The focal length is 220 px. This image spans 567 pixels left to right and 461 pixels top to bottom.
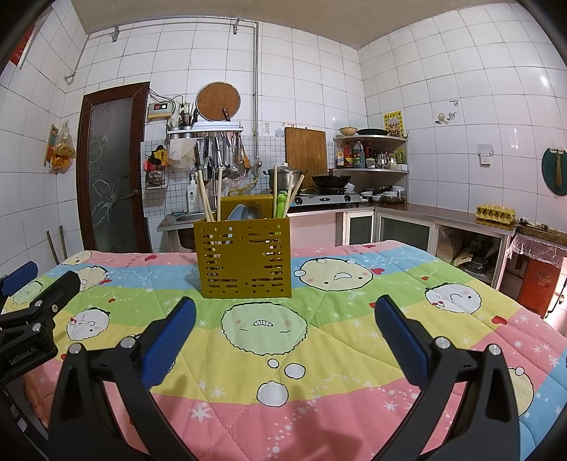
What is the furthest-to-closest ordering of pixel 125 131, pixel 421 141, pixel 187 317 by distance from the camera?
pixel 421 141 > pixel 125 131 > pixel 187 317

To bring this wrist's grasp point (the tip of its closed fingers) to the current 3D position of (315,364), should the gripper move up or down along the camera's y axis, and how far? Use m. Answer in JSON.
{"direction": "down", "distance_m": 0.101}

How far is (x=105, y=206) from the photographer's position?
4.268ft

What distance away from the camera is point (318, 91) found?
6.109ft

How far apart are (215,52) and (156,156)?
112.2cm

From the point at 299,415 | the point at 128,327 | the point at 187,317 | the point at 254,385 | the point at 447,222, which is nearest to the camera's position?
the point at 187,317

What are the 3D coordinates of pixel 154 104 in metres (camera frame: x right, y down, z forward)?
(-1.009, -0.995, 1.260)

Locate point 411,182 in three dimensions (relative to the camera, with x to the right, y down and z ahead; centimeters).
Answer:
(123.5, -48.6, 183.1)

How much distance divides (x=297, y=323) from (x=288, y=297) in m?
0.081

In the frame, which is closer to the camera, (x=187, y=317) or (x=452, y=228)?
(x=187, y=317)

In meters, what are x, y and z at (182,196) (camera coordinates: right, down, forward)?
(-0.792, -0.277, 1.549)

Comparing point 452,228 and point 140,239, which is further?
point 140,239

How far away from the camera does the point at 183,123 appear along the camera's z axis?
137.8 cm

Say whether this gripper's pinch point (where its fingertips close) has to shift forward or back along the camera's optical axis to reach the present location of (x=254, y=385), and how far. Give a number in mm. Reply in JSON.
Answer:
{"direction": "forward", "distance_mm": 42}

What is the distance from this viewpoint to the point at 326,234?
1537 mm

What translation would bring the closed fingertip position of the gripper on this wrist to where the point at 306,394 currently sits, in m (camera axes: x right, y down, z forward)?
(0.019, 0.110, 0.028)

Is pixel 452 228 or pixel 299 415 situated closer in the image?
pixel 299 415

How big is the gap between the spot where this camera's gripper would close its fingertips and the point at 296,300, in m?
0.219

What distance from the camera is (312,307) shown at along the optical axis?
1.011 ft

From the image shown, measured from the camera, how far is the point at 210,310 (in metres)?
0.300

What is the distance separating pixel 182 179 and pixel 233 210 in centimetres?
137.6

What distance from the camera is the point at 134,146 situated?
4.272ft

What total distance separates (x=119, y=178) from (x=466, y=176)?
109.58 inches

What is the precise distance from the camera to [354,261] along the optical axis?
0.458 metres

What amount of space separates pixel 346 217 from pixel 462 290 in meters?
1.284

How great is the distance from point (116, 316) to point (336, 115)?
2.355 m

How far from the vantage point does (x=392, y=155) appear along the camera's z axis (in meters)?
1.852
